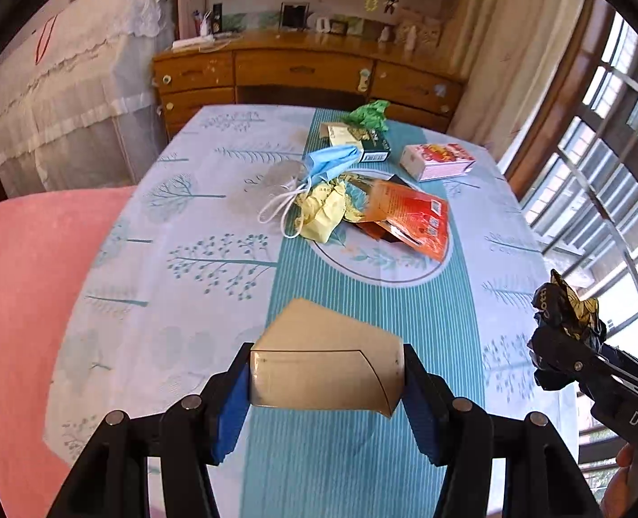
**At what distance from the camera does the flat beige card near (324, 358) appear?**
Estimated at 96 mm.

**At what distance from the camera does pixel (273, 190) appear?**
Estimated at 356 mm.

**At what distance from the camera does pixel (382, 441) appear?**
Estimated at 196 mm.

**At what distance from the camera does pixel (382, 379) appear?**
Estimated at 94 mm.

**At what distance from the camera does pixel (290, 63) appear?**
Estimated at 787 mm.

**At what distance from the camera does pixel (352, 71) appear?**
Estimated at 803 mm.

